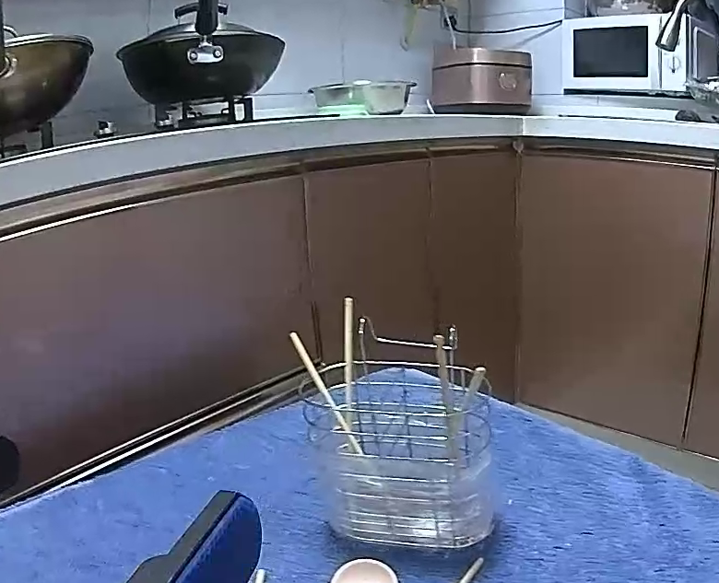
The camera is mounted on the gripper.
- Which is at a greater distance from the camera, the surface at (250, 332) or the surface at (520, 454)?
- the surface at (250, 332)
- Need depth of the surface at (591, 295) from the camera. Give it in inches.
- 46.0 inches
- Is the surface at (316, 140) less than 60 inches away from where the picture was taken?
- yes
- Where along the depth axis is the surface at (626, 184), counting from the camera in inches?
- 41.1 inches
